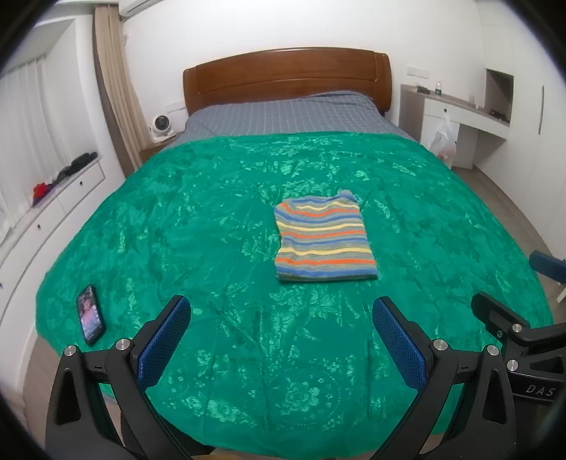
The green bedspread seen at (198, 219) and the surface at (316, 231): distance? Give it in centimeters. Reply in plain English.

The real-world distance between the green bedspread seen at (198, 219) and the surface at (316, 231) is approximately 30.9 centimeters.

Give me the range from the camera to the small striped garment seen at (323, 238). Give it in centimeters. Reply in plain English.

The camera is separated from the small striped garment seen at (323, 238) by 43.1 centimeters.

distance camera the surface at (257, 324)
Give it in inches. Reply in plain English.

The distance from the camera to the surface at (257, 324) is 12.8 inches.

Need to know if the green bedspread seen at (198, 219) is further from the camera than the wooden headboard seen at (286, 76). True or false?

False.

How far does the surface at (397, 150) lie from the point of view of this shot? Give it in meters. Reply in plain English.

The camera sees the surface at (397, 150) at a depth of 0.806 meters.

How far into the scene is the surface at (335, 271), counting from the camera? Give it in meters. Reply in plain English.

The surface at (335, 271) sits 0.373 meters from the camera.

